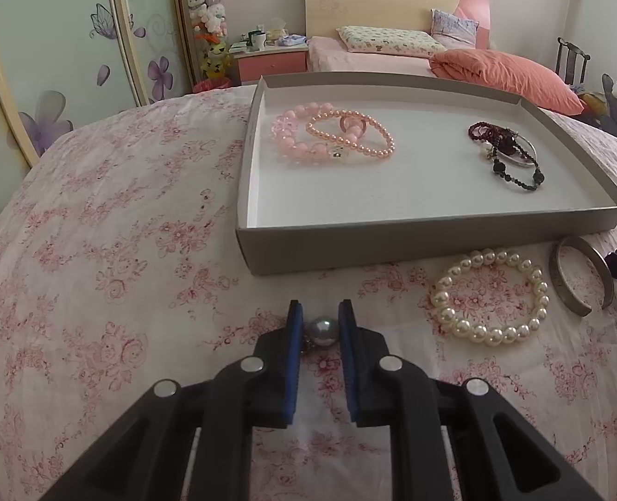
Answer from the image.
**From the camera, how far is the grey shallow box @ [415, 238] in inches? Answer in JSON.**
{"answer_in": 5.0}

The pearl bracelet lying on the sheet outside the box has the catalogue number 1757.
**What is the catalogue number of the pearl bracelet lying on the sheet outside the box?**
Catalogue number 1757.

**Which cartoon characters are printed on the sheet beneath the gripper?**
None; the sheet has a floral print.

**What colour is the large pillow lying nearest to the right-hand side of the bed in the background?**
The pillow is coral pink.

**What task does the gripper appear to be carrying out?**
The gripper appears to be sorting jewellery by picking up a small piece from the bed.

